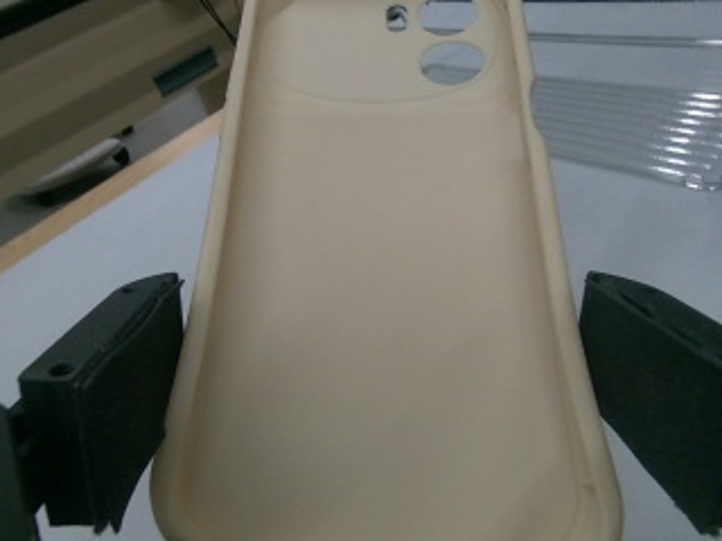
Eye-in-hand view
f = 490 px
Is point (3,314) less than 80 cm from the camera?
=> Yep
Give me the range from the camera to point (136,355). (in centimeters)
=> 7.2 cm
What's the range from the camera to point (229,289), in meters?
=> 0.098 m
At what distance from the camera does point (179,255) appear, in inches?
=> 12.5 in
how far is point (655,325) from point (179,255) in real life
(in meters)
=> 0.292 m
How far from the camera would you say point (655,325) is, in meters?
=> 0.076 m
